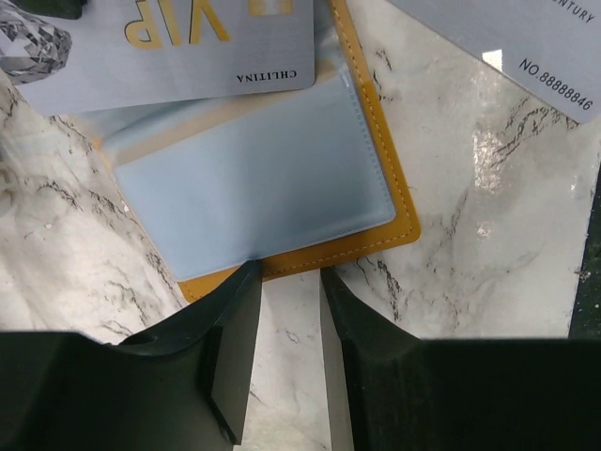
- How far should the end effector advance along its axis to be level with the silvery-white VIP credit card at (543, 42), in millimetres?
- about 26 mm
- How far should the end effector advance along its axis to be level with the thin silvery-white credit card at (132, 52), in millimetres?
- about 20 mm
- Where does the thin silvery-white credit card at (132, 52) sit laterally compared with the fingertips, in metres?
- left: 0.04 m
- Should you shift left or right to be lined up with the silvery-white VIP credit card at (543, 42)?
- right
